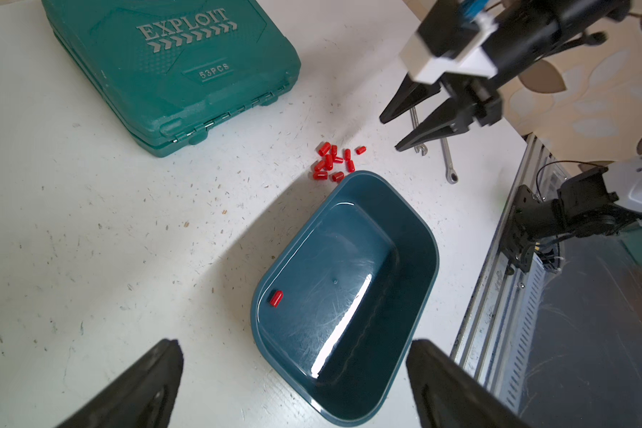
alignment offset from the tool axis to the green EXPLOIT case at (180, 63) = 129 millimetres left, then 108 millimetres up.
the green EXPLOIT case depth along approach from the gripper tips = 251 millimetres.
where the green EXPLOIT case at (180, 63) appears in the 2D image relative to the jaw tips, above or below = Above.
